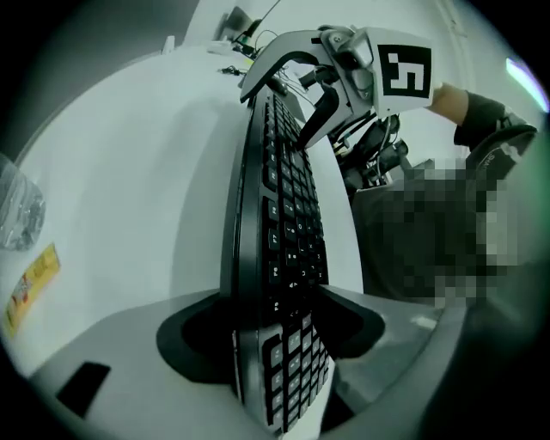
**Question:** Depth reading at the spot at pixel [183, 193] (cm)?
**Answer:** 10.7 cm

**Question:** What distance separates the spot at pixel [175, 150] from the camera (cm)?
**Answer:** 11.1 cm

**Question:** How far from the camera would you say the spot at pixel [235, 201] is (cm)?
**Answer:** 8.8 cm

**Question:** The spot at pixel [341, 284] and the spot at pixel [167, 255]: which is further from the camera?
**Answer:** the spot at pixel [341, 284]

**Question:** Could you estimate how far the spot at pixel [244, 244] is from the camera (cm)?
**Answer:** 8.1 cm

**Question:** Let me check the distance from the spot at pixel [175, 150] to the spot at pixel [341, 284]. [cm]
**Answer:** 29.9 cm

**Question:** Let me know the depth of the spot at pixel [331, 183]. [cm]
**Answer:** 27.2 cm

